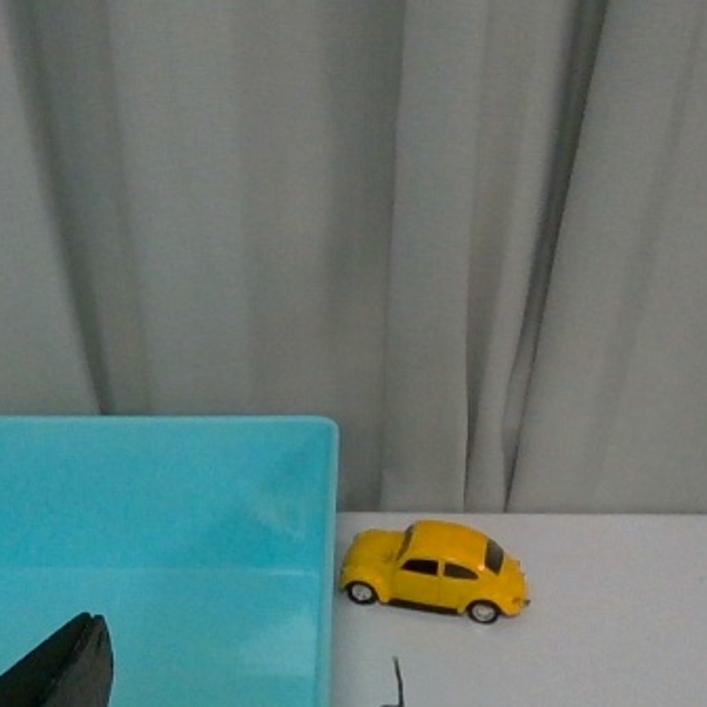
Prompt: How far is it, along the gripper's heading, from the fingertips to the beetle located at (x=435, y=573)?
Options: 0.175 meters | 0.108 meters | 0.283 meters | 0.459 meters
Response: 0.283 meters

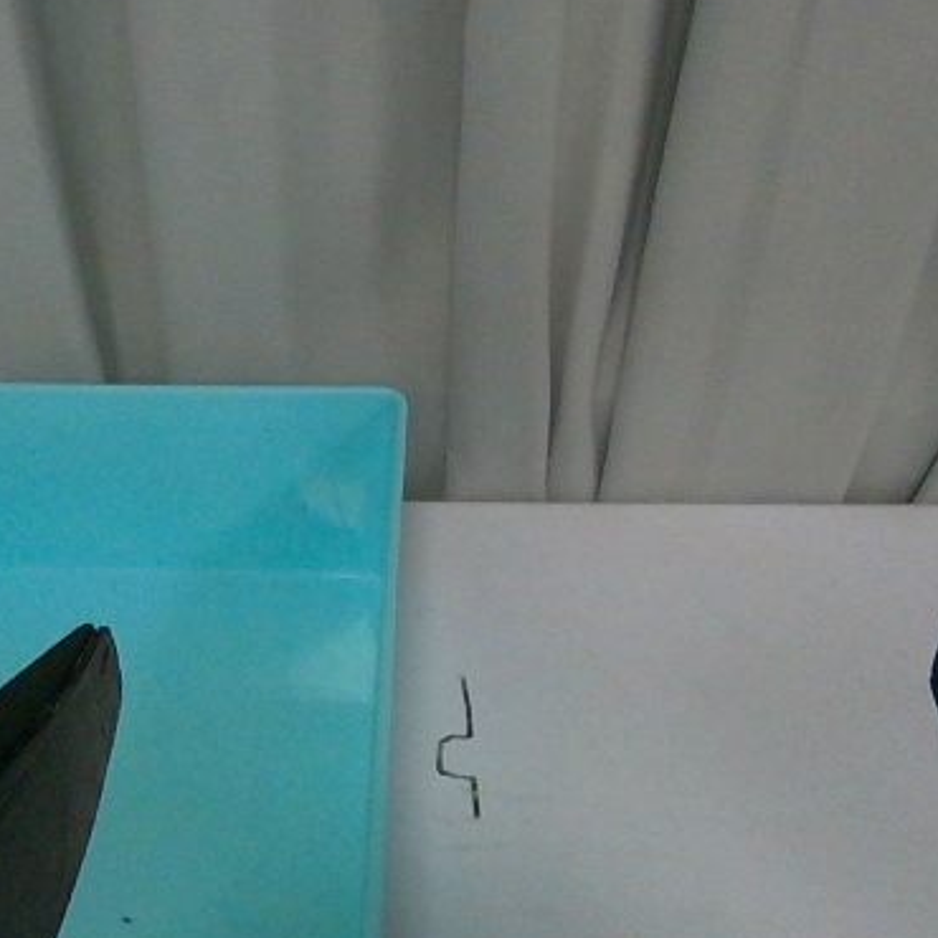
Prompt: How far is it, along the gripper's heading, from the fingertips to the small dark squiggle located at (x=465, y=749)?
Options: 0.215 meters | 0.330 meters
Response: 0.215 meters

